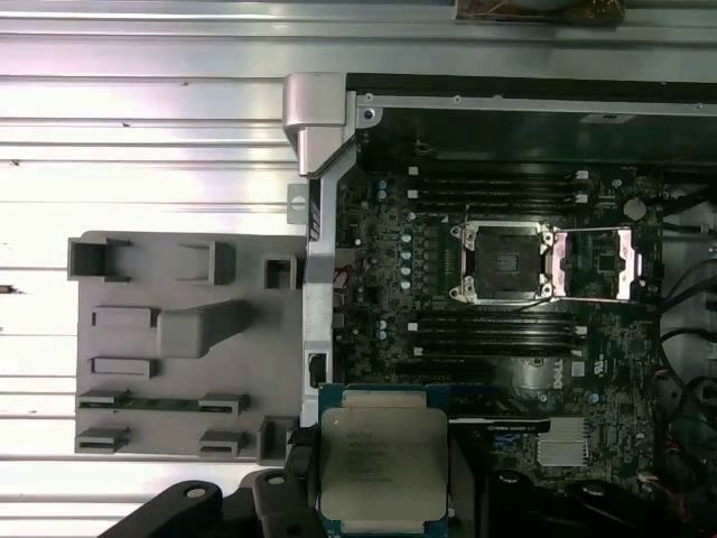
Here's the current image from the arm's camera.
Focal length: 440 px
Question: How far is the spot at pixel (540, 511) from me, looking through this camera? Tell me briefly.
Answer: I'd estimate 100 millimetres.

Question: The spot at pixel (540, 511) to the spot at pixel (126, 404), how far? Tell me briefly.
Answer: Around 396 millimetres, point to point.

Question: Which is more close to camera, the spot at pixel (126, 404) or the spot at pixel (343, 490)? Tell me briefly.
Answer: The spot at pixel (343, 490) is closer to the camera.

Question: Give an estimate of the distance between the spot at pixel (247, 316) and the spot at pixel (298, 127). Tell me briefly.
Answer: I get 213 millimetres.

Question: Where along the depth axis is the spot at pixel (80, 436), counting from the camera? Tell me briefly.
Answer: Close to 390 millimetres.

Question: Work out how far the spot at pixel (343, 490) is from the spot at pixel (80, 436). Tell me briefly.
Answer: My estimate is 353 millimetres.

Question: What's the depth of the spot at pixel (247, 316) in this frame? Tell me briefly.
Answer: Somewhere near 413 millimetres.

